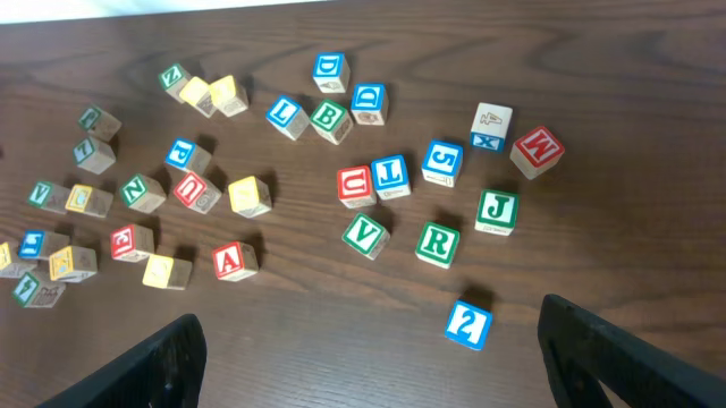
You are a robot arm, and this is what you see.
Query: Depth-wise, which is further back, the yellow block at pixel <76, 203> or the green cube at pixel <497, 203>?
Result: the yellow block
Query: Width across the green cube at pixel <497, 203>, please. In mm, please.
Result: around 31 millimeters
